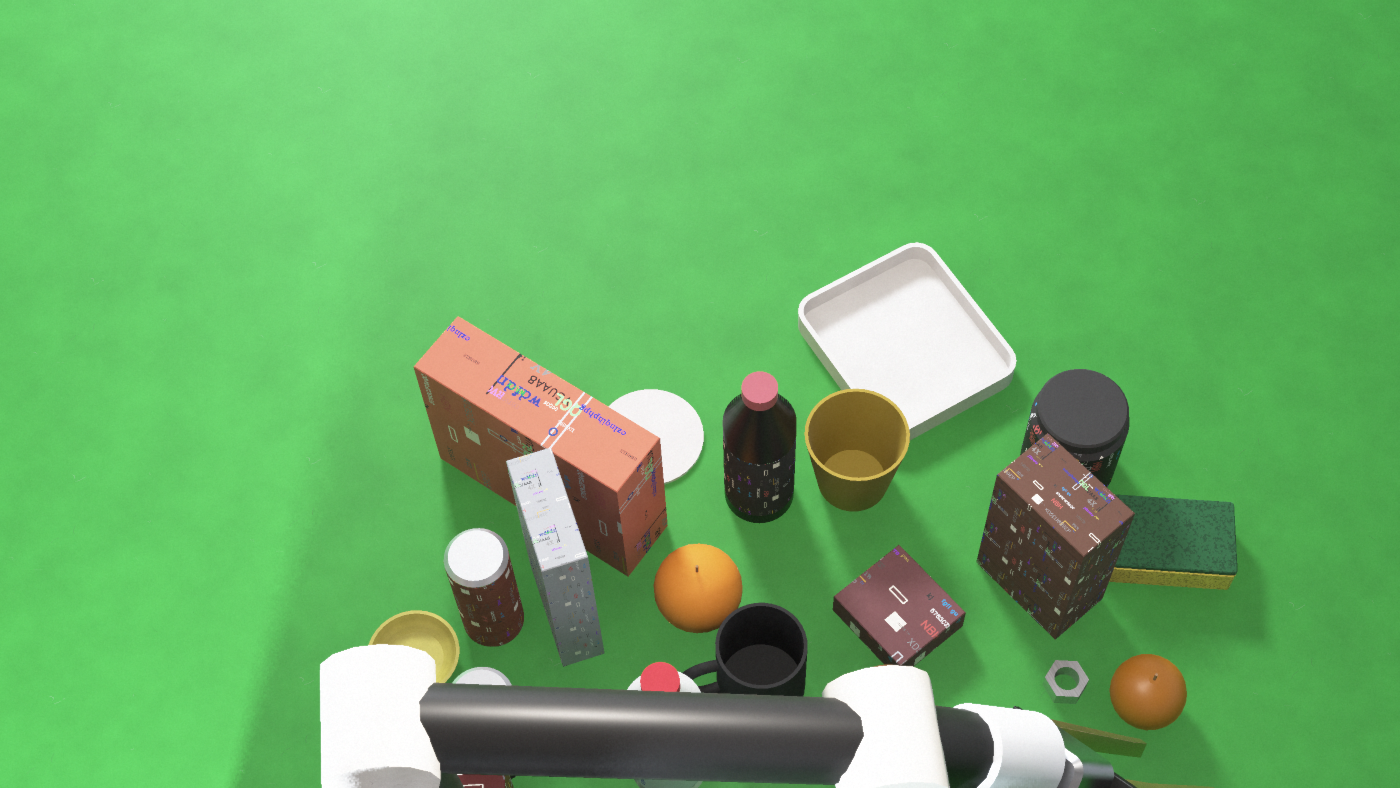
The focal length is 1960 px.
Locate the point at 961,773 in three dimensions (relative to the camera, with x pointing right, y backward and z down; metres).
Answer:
(0.159, -1.192, 0.230)

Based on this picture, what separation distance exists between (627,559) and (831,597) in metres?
0.18

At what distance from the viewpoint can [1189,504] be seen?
1.71 m

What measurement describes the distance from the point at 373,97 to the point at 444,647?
614 millimetres

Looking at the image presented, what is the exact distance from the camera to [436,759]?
110.9 centimetres

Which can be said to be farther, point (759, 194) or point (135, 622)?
point (759, 194)

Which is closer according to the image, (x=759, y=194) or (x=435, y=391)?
(x=435, y=391)

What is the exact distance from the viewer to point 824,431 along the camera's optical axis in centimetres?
174.3

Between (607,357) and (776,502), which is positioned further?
(607,357)

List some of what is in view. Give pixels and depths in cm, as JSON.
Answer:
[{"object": "nut", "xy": [1067, 670], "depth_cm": 166.7}, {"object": "bottle", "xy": [759, 450], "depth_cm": 163.6}]

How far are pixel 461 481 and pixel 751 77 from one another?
532 mm

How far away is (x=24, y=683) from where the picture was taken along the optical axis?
5.556ft

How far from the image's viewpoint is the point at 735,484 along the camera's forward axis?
1.70 metres

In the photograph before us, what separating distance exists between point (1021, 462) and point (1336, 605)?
0.34m

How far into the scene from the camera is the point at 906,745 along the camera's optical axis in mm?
1146

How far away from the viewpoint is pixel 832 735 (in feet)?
3.77

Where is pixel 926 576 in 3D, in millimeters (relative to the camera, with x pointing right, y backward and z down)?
(195, -1690, 157)

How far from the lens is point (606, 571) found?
1733 mm
